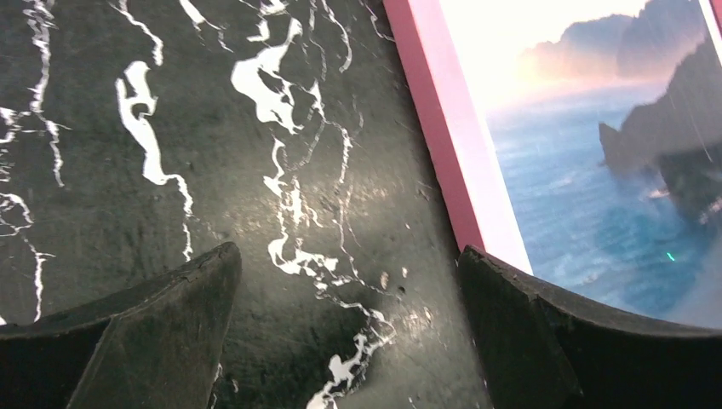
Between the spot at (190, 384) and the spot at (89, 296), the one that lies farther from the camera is the spot at (89, 296).
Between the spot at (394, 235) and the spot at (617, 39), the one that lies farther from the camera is the spot at (617, 39).
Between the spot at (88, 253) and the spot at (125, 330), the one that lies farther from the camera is the spot at (88, 253).
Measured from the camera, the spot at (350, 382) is 0.160 m away.
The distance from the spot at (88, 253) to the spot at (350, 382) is 0.116 m.
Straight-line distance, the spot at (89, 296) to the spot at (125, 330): 0.076 m.
